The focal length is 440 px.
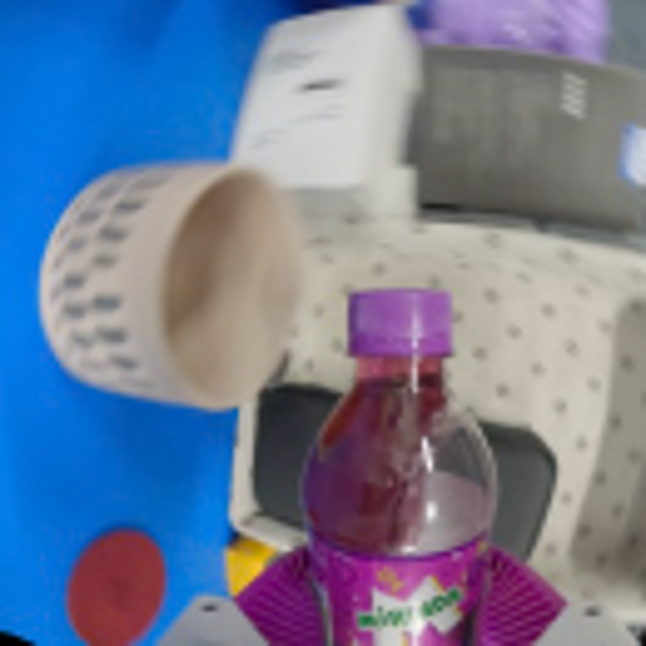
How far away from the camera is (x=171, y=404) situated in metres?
0.260

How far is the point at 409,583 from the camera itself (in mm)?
93

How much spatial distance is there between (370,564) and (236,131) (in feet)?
0.893

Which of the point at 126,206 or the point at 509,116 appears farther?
the point at 509,116

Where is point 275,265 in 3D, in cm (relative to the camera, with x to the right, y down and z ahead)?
(-2.3, -2.8, 20.8)

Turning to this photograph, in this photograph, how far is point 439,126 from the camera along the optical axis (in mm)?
314

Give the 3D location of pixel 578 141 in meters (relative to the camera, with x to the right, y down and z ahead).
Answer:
(0.188, -0.147, 0.271)

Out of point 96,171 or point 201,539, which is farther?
point 201,539

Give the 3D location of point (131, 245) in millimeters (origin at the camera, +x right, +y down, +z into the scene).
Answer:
(-64, -26, 132)

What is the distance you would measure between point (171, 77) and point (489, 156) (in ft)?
0.786

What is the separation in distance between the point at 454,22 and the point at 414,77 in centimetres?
8.7

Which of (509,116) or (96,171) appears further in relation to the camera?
(509,116)

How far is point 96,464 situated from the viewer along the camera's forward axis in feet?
0.672

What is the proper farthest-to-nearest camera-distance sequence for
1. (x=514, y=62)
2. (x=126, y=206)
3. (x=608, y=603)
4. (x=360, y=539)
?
(x=514, y=62) → (x=608, y=603) → (x=126, y=206) → (x=360, y=539)

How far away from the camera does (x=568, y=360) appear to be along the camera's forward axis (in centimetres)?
30.2

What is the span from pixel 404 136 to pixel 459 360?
18.3 cm

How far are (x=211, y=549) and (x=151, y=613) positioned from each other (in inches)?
3.16

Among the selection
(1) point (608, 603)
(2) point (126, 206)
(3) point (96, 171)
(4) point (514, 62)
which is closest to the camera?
(2) point (126, 206)

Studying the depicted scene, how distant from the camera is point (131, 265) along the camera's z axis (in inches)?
5.14

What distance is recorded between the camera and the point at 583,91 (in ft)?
0.834

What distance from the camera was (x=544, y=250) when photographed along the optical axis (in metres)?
0.248

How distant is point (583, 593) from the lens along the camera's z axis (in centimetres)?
22.9

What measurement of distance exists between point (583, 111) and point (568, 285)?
0.143 m
